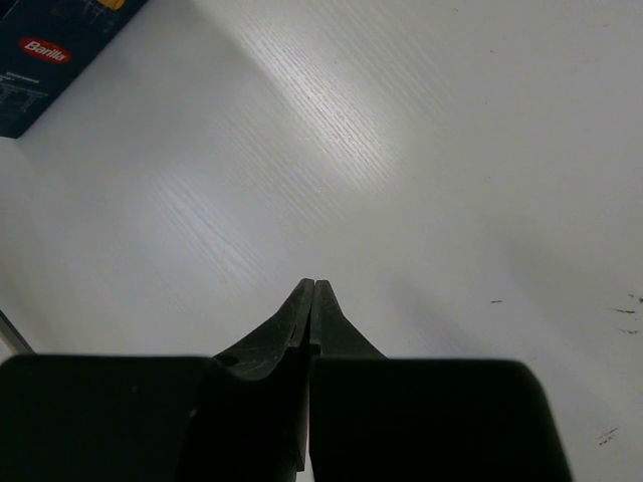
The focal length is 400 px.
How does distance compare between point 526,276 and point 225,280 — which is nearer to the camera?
point 526,276

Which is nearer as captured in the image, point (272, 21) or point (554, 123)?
point (554, 123)

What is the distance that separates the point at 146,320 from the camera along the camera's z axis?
33.5 cm

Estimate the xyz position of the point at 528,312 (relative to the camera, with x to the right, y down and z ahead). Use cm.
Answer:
(13.7, 5.1, 27.0)

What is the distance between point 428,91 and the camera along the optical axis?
0.887 feet

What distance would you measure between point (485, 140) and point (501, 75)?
0.043 metres

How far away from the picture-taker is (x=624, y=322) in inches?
10.16

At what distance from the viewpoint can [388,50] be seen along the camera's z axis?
273mm

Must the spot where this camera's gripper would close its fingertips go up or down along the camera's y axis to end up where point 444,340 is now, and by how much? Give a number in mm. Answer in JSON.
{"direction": "down", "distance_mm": 55}

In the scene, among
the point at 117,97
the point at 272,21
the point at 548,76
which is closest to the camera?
the point at 548,76

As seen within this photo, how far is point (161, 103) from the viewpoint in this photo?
31.3 centimetres

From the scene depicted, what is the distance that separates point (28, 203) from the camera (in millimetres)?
349

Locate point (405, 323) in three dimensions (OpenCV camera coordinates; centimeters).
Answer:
(5.5, 6.3, 28.8)

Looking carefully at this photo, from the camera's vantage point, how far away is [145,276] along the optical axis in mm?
331

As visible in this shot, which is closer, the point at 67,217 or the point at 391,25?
the point at 391,25

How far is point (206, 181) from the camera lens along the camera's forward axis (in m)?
0.311

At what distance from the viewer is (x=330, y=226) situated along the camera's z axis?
0.293 metres

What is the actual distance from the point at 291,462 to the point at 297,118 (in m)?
0.253

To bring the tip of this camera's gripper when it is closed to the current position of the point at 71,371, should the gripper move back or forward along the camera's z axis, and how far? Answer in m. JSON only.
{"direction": "back", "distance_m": 0.116}

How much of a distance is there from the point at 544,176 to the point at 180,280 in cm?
28.4

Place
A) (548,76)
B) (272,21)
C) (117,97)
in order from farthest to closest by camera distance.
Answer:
(117,97)
(272,21)
(548,76)

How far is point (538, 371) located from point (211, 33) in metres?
0.344

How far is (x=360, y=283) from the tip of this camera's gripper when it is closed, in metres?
0.147

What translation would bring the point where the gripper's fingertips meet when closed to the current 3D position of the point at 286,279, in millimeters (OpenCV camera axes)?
(-28, 13, 155)

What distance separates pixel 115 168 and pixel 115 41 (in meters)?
0.102

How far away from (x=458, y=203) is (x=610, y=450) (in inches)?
7.81

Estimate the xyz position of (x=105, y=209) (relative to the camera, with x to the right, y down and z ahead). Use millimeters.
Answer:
(-191, -24, 333)
